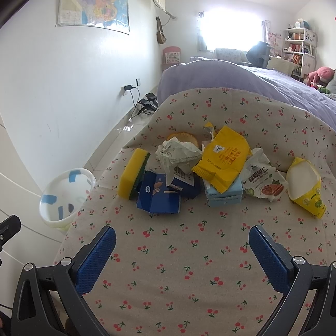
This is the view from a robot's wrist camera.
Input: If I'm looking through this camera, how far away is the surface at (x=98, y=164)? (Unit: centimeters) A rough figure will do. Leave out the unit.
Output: 95
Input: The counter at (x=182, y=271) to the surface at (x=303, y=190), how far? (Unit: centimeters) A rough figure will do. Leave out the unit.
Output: 25
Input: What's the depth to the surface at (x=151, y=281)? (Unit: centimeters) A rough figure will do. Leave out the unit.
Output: 17
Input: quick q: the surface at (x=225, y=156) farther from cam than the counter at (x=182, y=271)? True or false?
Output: true
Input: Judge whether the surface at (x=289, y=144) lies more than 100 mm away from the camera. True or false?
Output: true
